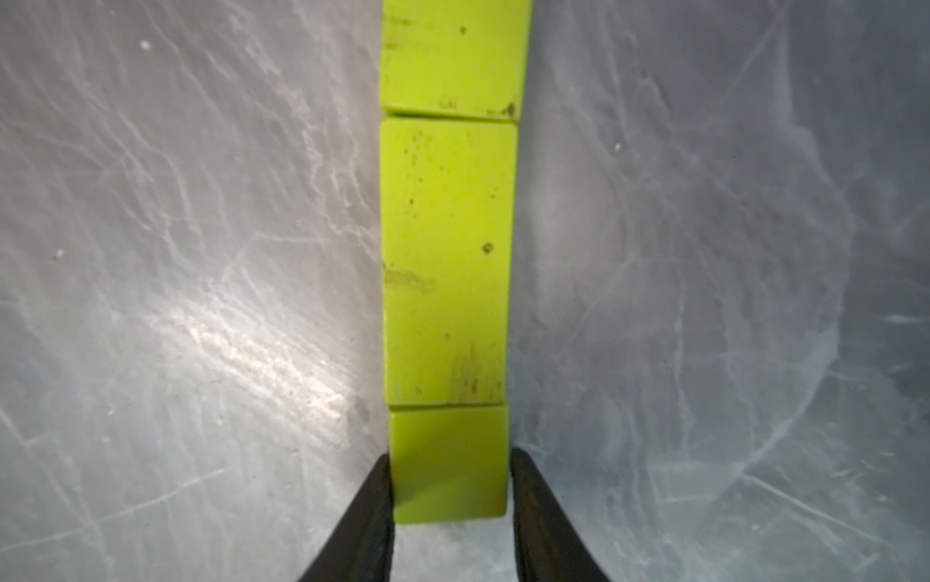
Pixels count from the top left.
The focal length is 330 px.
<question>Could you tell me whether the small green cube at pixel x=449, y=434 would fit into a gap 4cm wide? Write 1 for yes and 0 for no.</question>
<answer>1</answer>
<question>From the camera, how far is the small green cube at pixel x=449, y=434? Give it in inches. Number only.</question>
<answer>3.2</answer>
